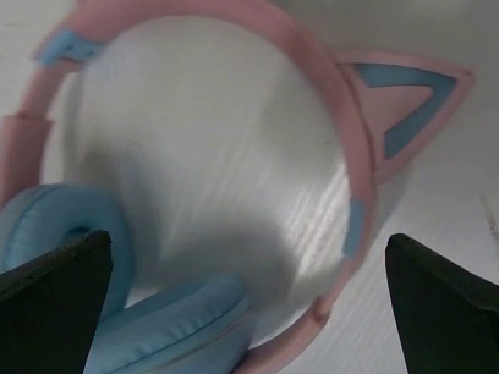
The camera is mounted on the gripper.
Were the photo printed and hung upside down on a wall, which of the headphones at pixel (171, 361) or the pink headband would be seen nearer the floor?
The pink headband.
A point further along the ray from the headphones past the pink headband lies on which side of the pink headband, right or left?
Right.
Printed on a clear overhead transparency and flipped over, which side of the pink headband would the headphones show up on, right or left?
Right.
